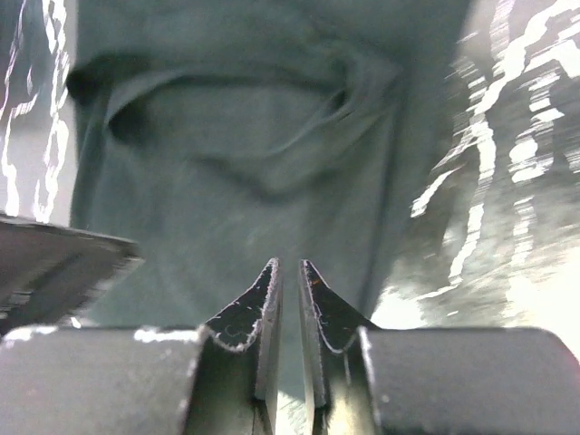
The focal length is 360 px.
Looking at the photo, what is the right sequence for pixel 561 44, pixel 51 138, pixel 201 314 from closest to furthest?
1. pixel 561 44
2. pixel 201 314
3. pixel 51 138

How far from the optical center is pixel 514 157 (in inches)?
6.97

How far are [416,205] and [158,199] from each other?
0.562 ft

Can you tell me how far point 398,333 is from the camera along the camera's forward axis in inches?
1.55

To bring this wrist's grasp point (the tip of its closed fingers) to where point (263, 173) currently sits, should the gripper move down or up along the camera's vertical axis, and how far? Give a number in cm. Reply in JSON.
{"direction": "up", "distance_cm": 4.9}

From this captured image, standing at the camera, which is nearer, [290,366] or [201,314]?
[290,366]

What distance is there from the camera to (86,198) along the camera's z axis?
273mm

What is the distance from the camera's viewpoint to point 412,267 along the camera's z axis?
0.663 feet

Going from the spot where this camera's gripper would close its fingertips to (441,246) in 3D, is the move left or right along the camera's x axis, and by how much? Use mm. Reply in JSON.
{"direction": "right", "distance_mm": 83}

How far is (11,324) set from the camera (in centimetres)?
14.0

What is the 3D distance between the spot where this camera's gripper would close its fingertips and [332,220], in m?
0.072

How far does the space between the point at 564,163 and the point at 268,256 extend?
16.5 centimetres

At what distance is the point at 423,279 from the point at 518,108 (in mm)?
100

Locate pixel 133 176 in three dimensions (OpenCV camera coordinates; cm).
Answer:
(-11.3, -3.2, 25.0)

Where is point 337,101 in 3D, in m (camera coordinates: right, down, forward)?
(0.025, -0.067, 0.199)

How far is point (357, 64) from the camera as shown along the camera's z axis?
0.634ft

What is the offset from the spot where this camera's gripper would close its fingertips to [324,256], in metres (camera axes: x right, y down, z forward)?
(0.021, 0.002, 0.068)

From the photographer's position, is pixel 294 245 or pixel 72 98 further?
pixel 72 98

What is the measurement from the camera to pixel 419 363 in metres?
0.034

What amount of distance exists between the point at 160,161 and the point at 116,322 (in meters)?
0.129

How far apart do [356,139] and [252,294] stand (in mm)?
128

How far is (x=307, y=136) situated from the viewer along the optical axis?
0.209 m

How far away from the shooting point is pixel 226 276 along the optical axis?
9.41 inches

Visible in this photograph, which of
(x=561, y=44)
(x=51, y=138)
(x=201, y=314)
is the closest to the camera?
(x=561, y=44)

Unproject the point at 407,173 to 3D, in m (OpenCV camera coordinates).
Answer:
(0.063, -0.026, 0.195)

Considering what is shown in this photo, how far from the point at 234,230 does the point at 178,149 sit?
2.59 inches
